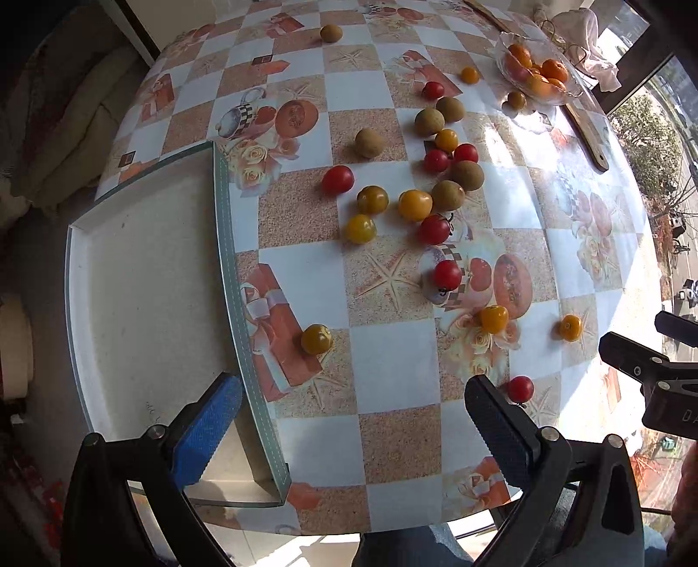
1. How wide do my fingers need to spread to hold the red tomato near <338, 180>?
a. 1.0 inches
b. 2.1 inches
a
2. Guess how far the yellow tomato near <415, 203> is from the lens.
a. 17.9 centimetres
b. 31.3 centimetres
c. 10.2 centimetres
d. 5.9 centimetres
a
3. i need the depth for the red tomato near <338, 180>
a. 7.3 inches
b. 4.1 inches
a
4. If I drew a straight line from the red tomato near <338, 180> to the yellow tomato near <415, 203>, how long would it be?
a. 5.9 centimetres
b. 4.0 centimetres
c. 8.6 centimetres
a
